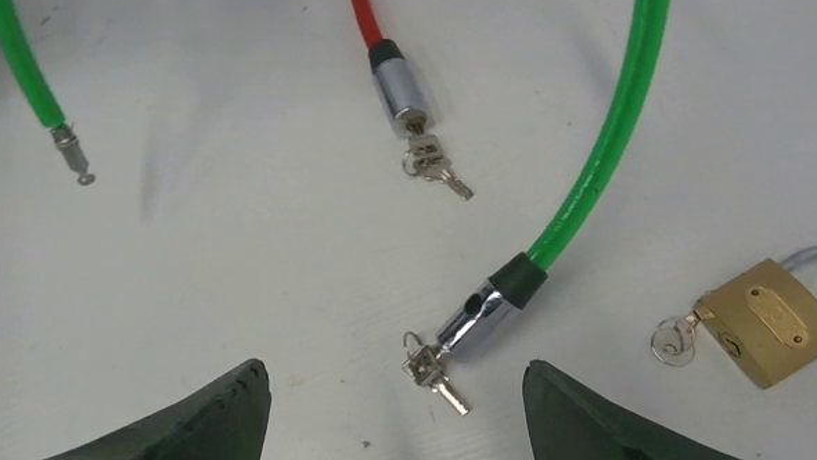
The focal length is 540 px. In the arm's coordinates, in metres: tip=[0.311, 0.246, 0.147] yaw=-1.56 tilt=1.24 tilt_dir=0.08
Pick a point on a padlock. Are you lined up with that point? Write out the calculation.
Padlock: at (765, 317)
Where the gripper would land if it went straight down: (447, 432)
Error right in the image ~ 0.145 m
Error up in the image ~ 0.044 m
Image right, in the arm's axes = (cos(yaw), sin(yaw)) = (cos(-1.56), sin(-1.56)) = (0.011, -1.000)
Image up, in the arm's axes = (-sin(yaw), cos(yaw)) = (1.000, 0.011)
Move = error right * image right + error up * image up = 0.145 * (0.011, -1.000) + 0.044 * (1.000, 0.011) = (0.046, -0.145) m
Target = tip + move = (0.311, 0.246) + (0.046, -0.145) = (0.357, 0.101) m
Length of the move = sqrt(0.046**2 + (-0.145)**2) = 0.152 m
Lined up (within 0.02 m)? 0.152 >= 0.02, so no
